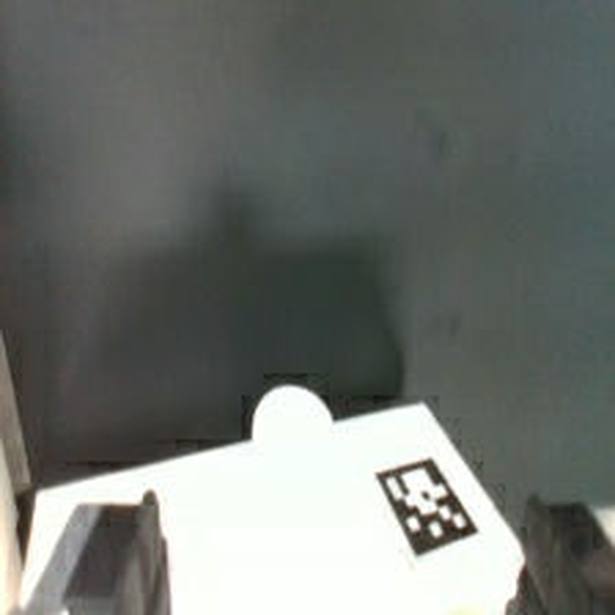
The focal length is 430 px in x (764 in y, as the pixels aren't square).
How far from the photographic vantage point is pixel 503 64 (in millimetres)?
138

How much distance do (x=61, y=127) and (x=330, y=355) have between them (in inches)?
3.11

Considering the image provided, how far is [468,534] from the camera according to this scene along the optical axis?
112 millimetres

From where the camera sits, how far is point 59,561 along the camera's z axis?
68mm

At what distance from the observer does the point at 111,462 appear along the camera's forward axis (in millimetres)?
116

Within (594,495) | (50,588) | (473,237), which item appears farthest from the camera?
(594,495)

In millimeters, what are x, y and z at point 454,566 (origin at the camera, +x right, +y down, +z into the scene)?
(35, 36, 106)

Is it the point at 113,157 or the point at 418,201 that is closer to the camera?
the point at 113,157

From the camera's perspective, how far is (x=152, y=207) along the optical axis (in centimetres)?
10.7

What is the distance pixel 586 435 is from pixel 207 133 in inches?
7.15

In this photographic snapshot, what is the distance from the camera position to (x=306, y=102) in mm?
116

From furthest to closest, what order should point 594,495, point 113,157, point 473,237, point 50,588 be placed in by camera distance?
point 594,495
point 473,237
point 113,157
point 50,588

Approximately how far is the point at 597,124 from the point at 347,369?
0.352 feet

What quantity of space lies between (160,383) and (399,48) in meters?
0.084

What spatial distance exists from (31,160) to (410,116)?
98mm

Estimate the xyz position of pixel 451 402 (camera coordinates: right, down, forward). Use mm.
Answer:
(51, 21, 159)

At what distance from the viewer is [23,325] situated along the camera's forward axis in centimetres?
10.2

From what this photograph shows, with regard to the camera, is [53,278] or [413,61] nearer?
[53,278]

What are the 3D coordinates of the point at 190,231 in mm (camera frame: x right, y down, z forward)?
(-31, -10, 112)

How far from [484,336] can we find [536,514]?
79 millimetres

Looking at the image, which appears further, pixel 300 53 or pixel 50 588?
pixel 300 53

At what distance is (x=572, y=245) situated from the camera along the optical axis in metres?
0.167

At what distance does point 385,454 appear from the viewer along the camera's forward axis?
129mm
